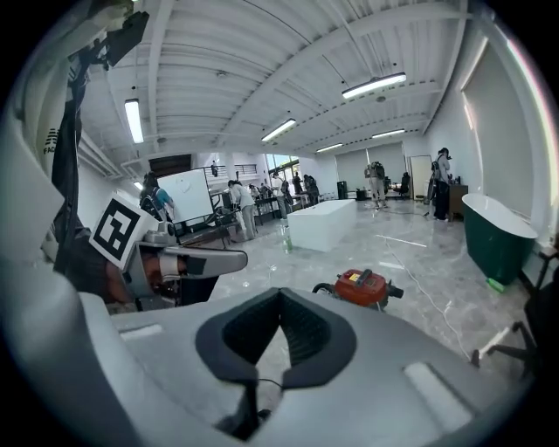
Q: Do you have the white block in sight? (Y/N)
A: Y
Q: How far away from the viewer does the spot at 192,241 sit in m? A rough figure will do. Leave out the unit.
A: 3.2
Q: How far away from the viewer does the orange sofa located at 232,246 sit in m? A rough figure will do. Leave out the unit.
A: Not in the image
